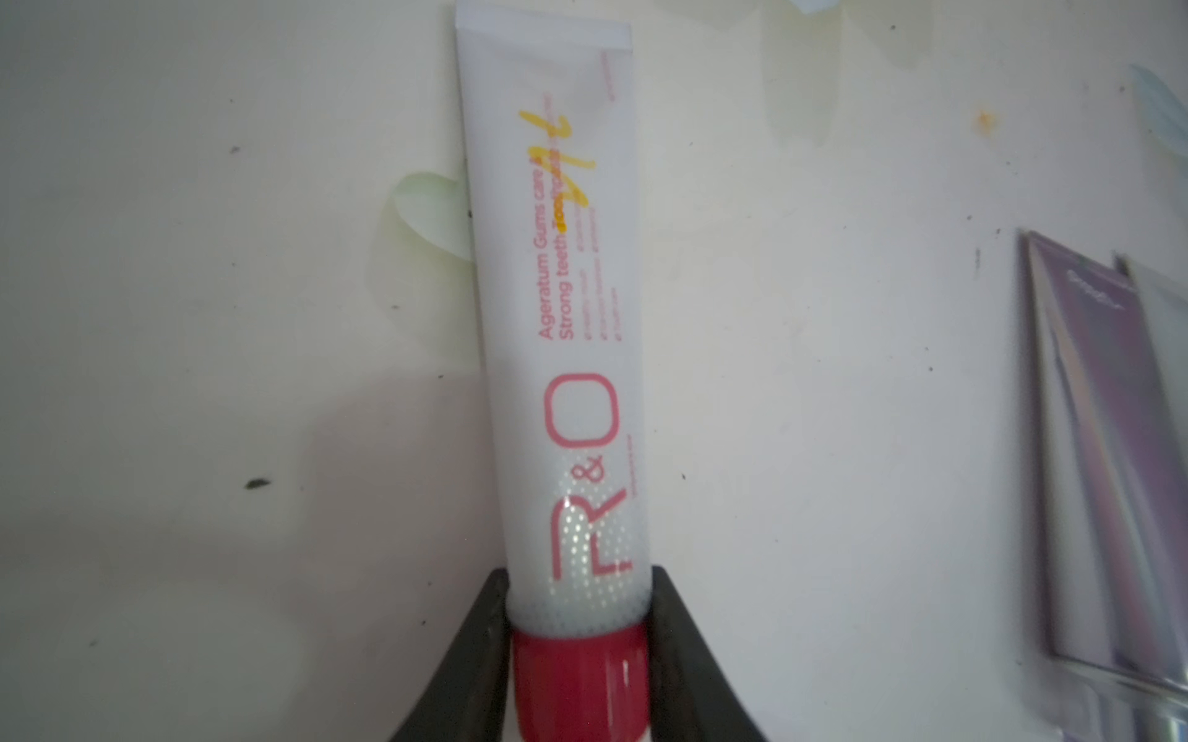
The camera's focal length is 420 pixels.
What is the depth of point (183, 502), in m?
0.086
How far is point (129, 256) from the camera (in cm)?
9.1
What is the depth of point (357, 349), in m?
0.097
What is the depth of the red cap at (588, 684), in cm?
7.8
